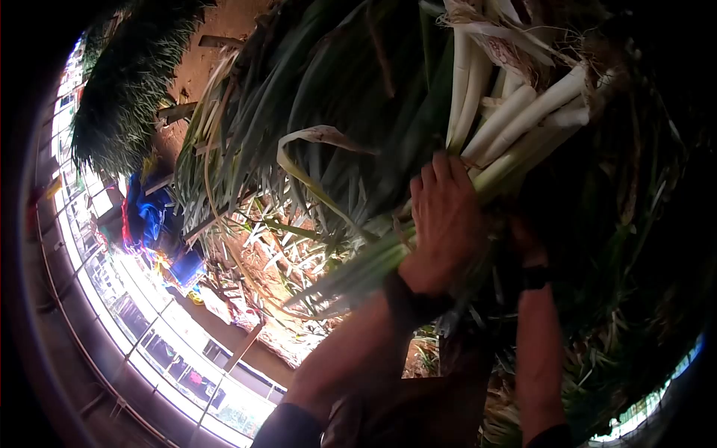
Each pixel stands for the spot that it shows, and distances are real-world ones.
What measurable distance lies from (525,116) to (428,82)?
15.7 cm

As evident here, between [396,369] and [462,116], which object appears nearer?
[462,116]

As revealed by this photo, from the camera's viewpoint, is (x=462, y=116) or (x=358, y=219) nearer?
(x=462, y=116)

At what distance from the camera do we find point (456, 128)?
0.286 m

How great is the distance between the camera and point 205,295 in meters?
1.330

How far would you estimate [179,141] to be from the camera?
0.970m

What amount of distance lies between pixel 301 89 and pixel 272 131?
0.097 meters

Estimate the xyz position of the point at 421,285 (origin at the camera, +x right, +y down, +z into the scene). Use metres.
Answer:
(0.050, 0.061, 0.238)

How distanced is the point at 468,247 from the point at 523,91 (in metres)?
0.186

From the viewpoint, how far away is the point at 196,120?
596 millimetres

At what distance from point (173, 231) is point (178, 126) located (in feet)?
2.556

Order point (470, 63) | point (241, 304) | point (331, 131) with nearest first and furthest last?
point (470, 63), point (331, 131), point (241, 304)

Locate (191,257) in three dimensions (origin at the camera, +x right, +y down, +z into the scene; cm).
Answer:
(-135.2, 21.9, 128.7)

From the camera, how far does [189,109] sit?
1.850 ft

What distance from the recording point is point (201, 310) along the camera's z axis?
163.5 centimetres

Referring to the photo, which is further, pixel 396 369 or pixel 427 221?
pixel 396 369

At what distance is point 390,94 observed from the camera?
30.8 centimetres

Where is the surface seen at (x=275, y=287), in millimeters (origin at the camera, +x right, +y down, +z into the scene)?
(-654, 392, 1380)

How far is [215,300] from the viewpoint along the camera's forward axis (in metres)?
1.310

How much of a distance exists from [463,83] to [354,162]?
0.245 metres

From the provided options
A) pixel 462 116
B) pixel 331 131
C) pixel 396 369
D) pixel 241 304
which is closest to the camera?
pixel 462 116

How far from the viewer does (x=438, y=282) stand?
0.787 ft

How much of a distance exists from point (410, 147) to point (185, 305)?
8.160ft
